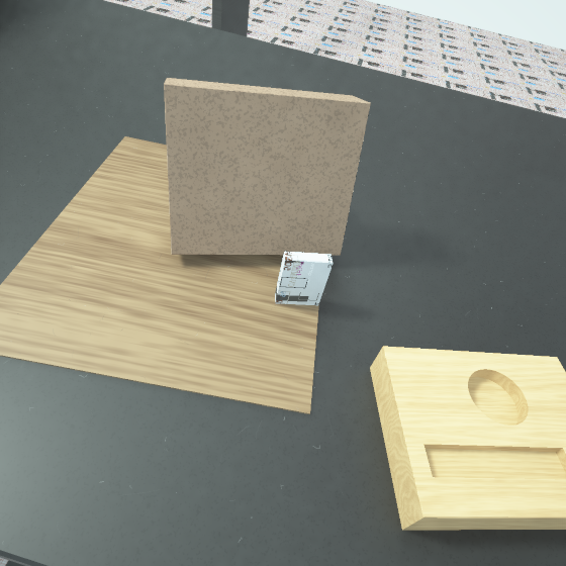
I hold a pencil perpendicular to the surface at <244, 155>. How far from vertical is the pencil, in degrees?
73 deg

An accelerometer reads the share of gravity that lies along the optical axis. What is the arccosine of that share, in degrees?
43 deg

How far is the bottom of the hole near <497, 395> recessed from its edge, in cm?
1.2 cm

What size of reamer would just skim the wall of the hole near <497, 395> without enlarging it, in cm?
4.4 cm

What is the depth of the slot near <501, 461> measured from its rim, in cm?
0.8 cm

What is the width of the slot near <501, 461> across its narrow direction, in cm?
2.0 cm

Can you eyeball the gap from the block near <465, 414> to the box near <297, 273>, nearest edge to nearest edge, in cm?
7.1 cm

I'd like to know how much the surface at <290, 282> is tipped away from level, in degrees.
90 deg

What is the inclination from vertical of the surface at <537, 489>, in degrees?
90 deg

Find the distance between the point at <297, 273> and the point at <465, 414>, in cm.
15.9 cm

